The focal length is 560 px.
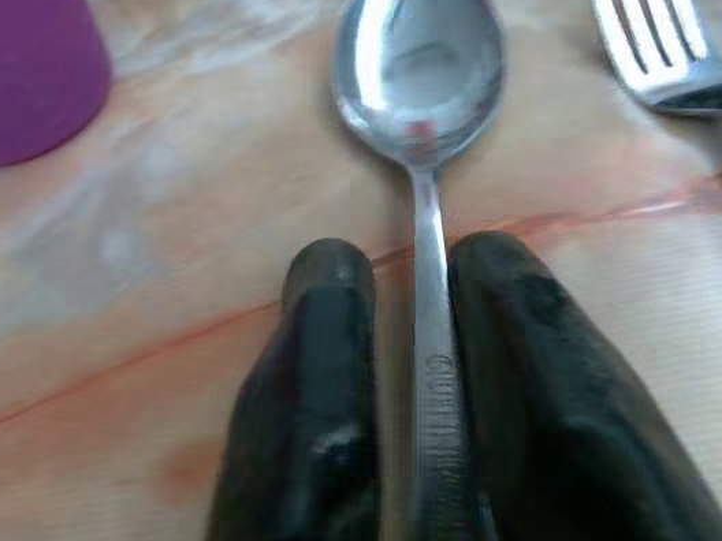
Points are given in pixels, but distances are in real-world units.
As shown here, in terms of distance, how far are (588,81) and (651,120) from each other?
1.8 centimetres

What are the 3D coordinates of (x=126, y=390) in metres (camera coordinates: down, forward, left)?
(0.023, 0.103, 0.044)

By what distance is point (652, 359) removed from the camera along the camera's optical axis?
0.307 feet

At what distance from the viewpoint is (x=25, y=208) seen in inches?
5.35

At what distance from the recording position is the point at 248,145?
0.136 meters

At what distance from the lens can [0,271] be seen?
12.5cm

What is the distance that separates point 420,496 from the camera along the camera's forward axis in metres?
0.079

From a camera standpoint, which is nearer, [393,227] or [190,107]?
[393,227]

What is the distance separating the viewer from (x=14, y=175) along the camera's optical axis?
0.144m

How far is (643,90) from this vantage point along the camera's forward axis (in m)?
0.127

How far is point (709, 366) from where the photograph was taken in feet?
0.303

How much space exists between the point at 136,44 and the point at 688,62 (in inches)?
5.99

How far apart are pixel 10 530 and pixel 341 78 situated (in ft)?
0.392

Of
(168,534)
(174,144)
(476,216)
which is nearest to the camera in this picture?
(168,534)

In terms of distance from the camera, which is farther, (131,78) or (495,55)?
(131,78)

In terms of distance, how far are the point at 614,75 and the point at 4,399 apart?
150mm

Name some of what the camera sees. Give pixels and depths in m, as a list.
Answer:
- silver fork (659, 34): 0.135 m
- shiny steel spoon (420, 74): 0.136 m

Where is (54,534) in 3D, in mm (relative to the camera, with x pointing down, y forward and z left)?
(44, 91, 51)
